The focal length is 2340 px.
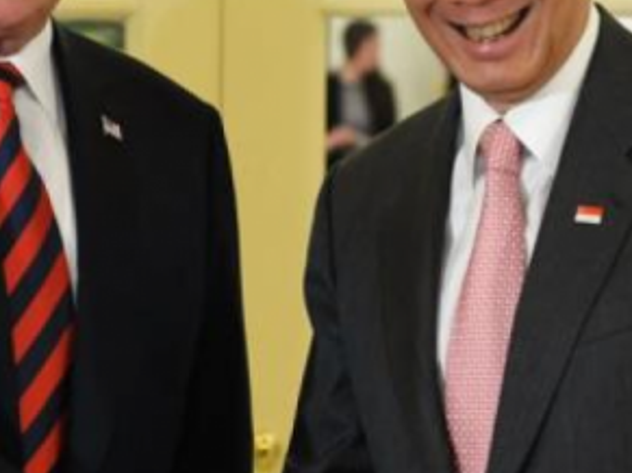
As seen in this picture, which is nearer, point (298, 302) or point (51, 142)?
point (51, 142)

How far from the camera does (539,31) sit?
220 cm

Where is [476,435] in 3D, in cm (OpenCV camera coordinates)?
(15, 18, 217)

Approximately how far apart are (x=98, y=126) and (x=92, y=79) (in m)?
0.06

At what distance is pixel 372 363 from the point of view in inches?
88.8

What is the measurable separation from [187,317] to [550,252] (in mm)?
458

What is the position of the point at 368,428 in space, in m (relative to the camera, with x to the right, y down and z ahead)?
(0.05, 0.19, 2.27)

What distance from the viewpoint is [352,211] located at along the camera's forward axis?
236 centimetres

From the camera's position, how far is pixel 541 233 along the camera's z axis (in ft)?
7.02

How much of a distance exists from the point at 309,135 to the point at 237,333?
0.63 meters

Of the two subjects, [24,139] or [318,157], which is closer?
[24,139]

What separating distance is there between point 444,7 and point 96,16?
3.12ft

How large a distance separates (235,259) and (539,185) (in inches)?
17.3

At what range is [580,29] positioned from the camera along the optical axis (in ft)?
7.32

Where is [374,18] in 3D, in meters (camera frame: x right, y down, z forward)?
(0.08, -0.29, 3.09)

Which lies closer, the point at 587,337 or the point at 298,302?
the point at 587,337

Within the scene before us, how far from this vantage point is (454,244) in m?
2.26

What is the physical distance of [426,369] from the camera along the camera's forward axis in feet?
7.18

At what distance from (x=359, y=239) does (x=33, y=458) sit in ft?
1.27

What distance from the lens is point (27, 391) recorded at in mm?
2261

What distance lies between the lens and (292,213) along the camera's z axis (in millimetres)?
3091
